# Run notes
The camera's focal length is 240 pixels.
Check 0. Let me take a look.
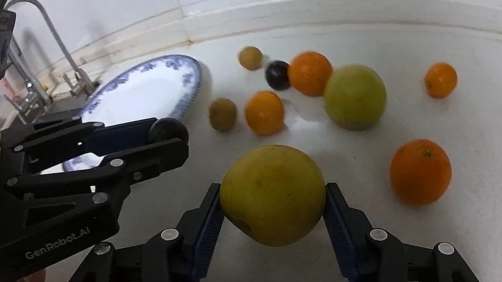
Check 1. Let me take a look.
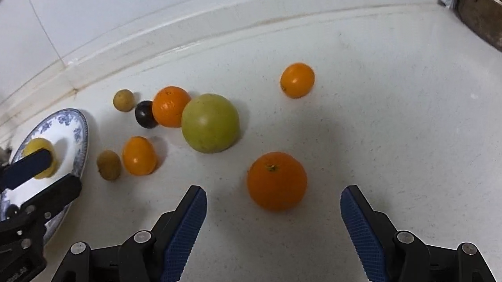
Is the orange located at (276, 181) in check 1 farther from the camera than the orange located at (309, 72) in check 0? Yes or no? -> no
